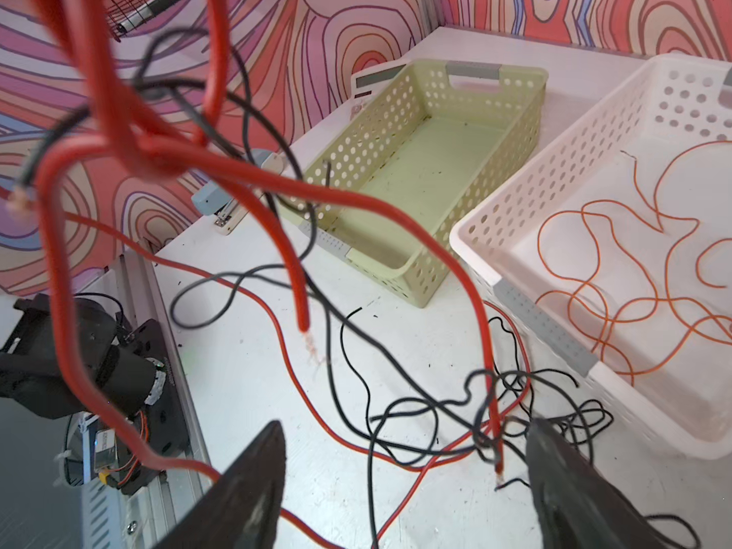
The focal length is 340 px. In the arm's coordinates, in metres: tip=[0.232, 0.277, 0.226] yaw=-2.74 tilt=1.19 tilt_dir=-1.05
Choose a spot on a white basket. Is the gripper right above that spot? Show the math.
White basket: at (685, 102)
Going straight down, the gripper lands at: (482, 508)
Gap right in the image ≈ 0.260 m
Gap up in the image ≈ 0.300 m
Image right, in the arm's axes = (cos(yaw), sin(yaw)) = (cos(-2.74), sin(-2.74)) = (-0.920, -0.391)
Image up, in the arm's axes = (-sin(yaw), cos(yaw)) = (0.391, -0.920)
Move = gap right × image right + gap up × image up = 0.260 × (-0.920, -0.391) + 0.300 × (0.391, -0.920) = (-0.122, -0.378) m
Goal = tip + move = (0.232, 0.277) + (-0.122, -0.378) = (0.110, -0.101) m
Distance to move = √((-0.122)² + (-0.378)²) = 0.397 m
Lined up (within 0.02 m)? 0.397 ≥ 0.02, so no
